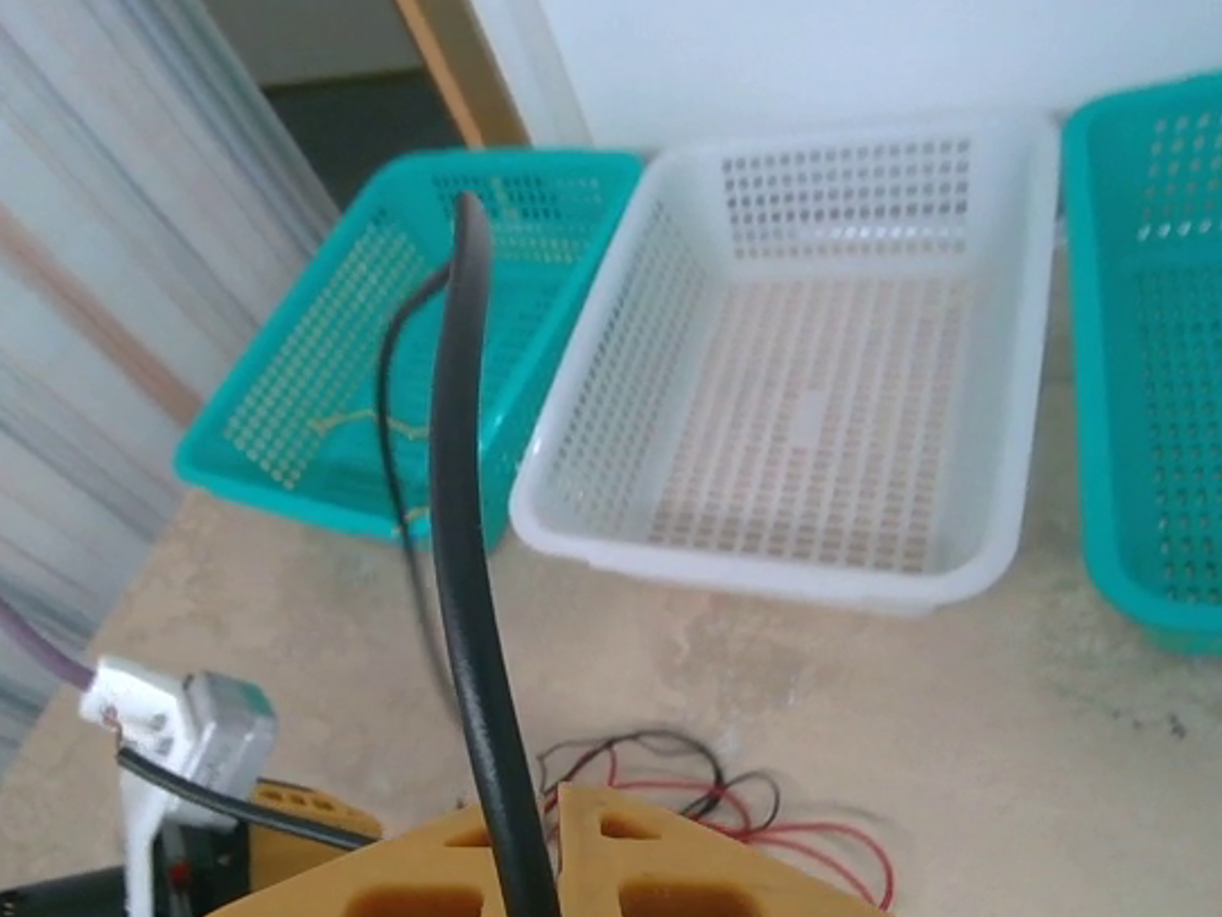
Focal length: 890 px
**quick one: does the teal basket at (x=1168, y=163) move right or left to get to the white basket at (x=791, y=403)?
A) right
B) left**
B

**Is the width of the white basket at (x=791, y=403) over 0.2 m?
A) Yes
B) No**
A

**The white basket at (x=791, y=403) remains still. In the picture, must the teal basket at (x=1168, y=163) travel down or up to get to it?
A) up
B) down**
B

